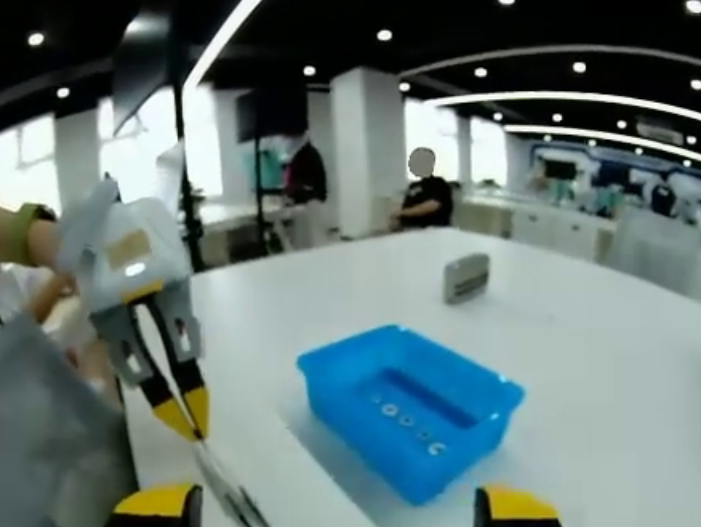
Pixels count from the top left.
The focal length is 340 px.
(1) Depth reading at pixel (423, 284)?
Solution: About 65.9 cm.
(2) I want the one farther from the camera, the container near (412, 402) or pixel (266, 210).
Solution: Pixel (266, 210).
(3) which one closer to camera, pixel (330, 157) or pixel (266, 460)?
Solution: Pixel (266, 460).
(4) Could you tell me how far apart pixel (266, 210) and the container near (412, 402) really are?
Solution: About 213.0 cm.
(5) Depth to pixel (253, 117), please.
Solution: About 193.7 cm.
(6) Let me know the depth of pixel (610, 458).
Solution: About 20.1 cm.
